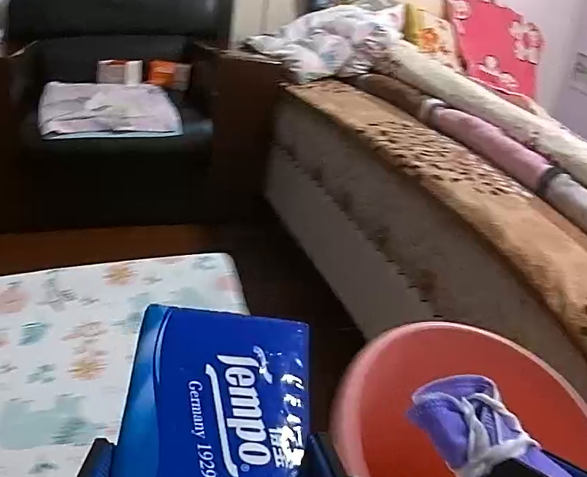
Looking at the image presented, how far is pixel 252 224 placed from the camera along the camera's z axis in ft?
4.715

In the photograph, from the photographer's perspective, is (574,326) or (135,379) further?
(574,326)

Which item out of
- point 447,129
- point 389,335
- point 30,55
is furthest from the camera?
point 30,55

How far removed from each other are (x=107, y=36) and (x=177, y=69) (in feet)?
0.956

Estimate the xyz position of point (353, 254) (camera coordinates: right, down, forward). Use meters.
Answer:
(0.132, 0.033, 0.993)

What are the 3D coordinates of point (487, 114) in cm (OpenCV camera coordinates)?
(47.2, -31.4, 99.0)

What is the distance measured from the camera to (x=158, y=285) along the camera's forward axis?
1.079ft

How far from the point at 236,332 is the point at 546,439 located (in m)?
0.304

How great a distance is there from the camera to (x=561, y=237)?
2.126 feet

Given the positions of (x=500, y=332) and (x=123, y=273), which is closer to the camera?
(x=123, y=273)

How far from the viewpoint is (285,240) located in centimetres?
140.0

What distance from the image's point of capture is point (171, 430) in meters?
0.101

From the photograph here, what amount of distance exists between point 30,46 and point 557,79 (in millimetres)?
2976

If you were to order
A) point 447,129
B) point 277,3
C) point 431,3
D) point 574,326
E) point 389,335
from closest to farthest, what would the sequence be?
point 389,335
point 574,326
point 447,129
point 277,3
point 431,3

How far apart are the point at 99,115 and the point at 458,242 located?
0.922 meters

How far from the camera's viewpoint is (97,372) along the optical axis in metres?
0.251

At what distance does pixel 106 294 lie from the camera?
30.9 cm

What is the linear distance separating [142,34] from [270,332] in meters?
1.609

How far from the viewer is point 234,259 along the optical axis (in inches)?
49.45

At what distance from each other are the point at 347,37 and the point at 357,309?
33.38 inches

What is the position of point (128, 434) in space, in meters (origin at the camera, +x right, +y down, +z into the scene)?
(-0.040, 0.048, 0.097)

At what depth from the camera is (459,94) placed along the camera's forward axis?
1.071 m

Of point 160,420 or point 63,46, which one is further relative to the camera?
point 63,46
